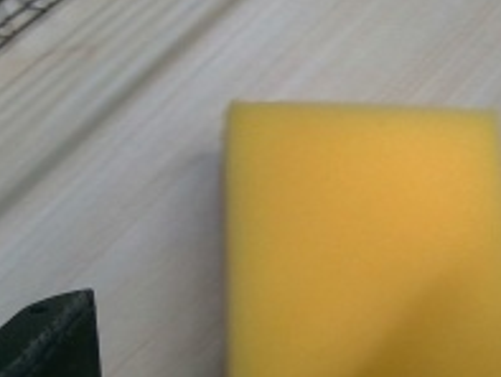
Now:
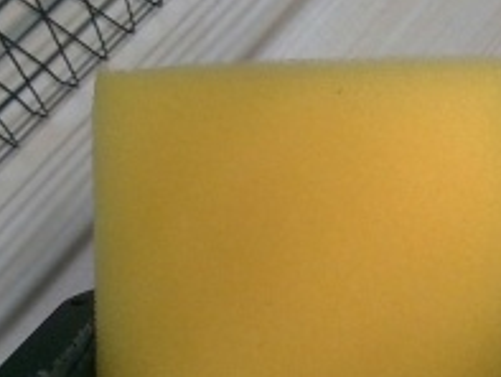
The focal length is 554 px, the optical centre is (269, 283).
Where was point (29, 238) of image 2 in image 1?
out of view
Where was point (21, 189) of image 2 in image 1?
out of view
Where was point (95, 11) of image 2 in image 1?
out of view
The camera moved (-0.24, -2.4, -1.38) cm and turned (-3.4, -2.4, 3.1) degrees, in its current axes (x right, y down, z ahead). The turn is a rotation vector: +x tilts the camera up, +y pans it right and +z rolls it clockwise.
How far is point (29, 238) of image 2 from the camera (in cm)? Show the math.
Same point in image 1: out of view, so can't triangulate
Depth by eye ≈ 16.6 cm
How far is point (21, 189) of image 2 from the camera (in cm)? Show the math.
Same point in image 1: out of view, so can't triangulate
Depth by eye ≈ 16.9 cm
